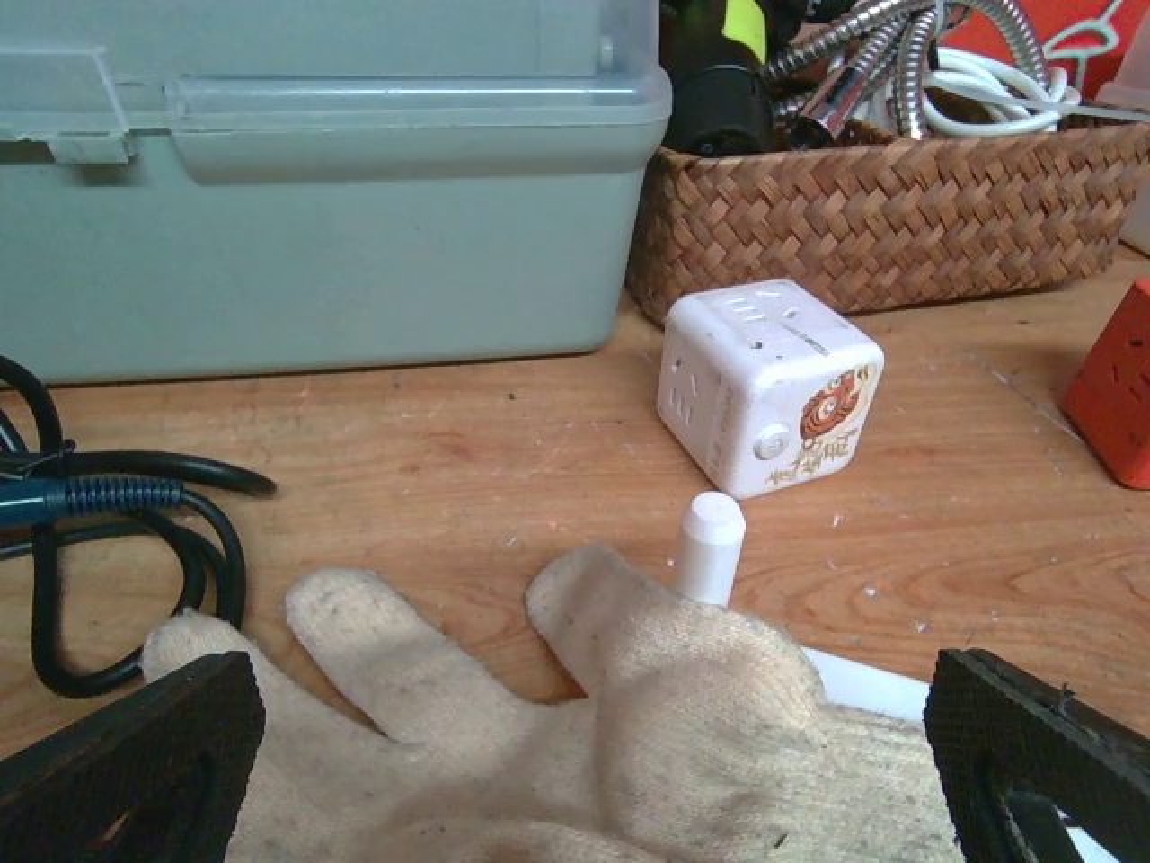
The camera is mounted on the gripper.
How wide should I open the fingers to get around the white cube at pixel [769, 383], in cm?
The white cube at pixel [769, 383]: about 8.4 centimetres.
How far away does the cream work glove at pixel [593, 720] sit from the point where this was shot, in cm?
About 16.0 centimetres.
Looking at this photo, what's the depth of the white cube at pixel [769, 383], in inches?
I'd estimate 8.6 inches.
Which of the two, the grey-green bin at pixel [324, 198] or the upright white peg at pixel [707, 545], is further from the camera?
The grey-green bin, it's more distant.
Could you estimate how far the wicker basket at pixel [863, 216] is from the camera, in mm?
317 millimetres, roughly.
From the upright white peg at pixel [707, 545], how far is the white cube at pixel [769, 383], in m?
Around 0.092 metres, point to point.
